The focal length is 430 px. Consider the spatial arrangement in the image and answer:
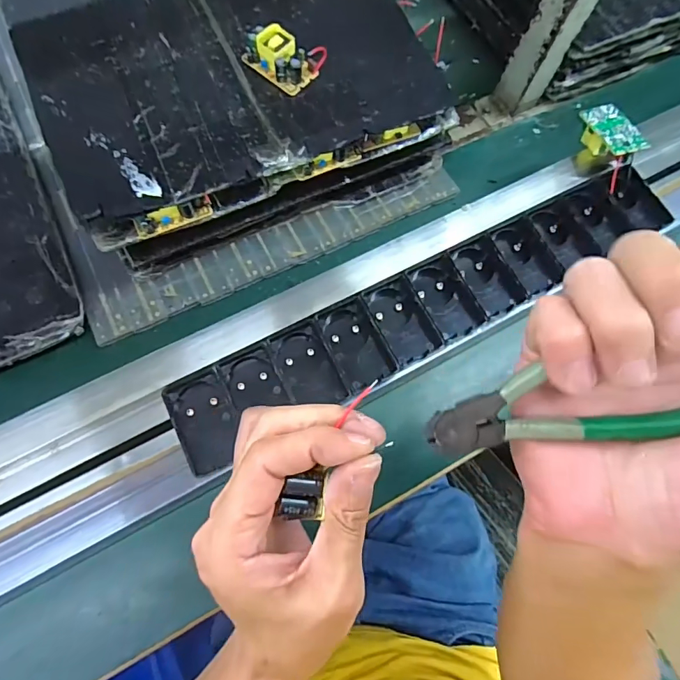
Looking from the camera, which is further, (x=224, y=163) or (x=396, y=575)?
(x=396, y=575)

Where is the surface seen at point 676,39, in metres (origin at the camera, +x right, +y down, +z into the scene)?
(0.412, -0.369, 0.539)

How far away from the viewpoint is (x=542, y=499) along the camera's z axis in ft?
0.616

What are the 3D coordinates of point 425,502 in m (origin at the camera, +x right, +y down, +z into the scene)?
(0.095, 0.182, 0.489)

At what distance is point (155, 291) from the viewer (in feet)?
1.368

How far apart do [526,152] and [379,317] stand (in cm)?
30.6

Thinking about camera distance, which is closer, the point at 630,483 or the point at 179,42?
the point at 630,483

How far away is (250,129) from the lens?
0.372 m

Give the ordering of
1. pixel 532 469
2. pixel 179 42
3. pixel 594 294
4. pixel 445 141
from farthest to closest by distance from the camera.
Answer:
pixel 445 141
pixel 179 42
pixel 532 469
pixel 594 294

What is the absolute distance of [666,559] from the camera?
0.547ft

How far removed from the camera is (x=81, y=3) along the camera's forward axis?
0.406m

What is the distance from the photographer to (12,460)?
1.035 feet

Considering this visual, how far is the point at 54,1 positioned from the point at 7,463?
42.2cm

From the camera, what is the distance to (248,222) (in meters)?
0.419

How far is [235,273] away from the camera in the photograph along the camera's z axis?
0.426 metres

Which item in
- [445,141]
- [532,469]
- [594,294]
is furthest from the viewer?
[445,141]

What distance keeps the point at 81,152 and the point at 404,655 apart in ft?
1.732

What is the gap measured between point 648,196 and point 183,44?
454 mm

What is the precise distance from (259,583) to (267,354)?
7.23 inches

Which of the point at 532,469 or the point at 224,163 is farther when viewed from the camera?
the point at 224,163

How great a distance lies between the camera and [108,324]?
1.328ft

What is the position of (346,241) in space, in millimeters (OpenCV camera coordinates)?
(6, -102, 448)

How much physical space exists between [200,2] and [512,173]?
36.7 centimetres
